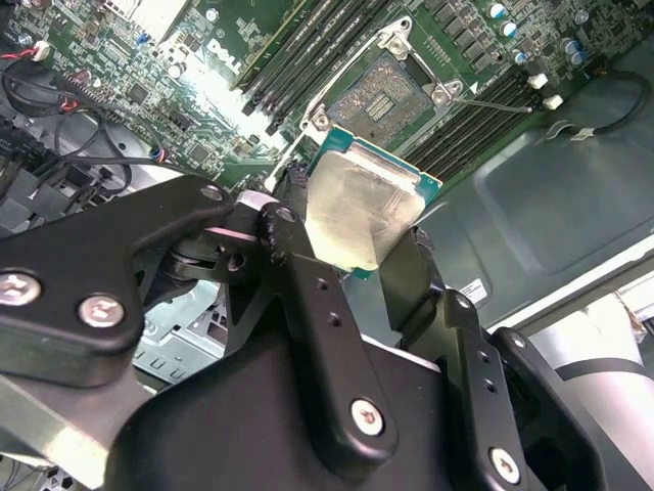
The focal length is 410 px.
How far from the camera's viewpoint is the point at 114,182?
0.35 metres

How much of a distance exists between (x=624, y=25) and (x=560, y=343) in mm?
250

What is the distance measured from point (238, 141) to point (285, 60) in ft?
0.23

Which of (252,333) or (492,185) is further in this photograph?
(492,185)

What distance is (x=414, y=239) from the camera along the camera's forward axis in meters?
0.15

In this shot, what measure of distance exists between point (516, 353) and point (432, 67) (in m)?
0.22

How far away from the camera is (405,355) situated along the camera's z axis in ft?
0.31

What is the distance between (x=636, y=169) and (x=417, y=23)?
15.4 centimetres

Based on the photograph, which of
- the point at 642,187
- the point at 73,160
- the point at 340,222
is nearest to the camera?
the point at 340,222

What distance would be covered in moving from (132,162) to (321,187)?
0.21 meters

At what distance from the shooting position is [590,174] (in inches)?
9.31

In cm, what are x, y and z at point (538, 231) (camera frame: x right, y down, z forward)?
(12.6, -0.7, 23.9)

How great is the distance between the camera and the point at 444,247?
29.4 cm

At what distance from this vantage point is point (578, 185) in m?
0.24

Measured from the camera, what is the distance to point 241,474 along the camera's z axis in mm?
54

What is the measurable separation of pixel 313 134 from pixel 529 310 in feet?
0.60

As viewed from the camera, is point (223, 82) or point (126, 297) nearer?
point (126, 297)

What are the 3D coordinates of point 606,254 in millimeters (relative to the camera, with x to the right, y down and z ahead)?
(133, 5, 190)

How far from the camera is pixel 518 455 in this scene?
0.234 feet

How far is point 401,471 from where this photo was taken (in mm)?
66

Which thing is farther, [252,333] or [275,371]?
[252,333]

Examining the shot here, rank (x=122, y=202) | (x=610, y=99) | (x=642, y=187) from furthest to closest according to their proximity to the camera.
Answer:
(x=610, y=99)
(x=642, y=187)
(x=122, y=202)

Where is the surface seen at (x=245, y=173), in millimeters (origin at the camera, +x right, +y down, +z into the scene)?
(-63, -56, 323)
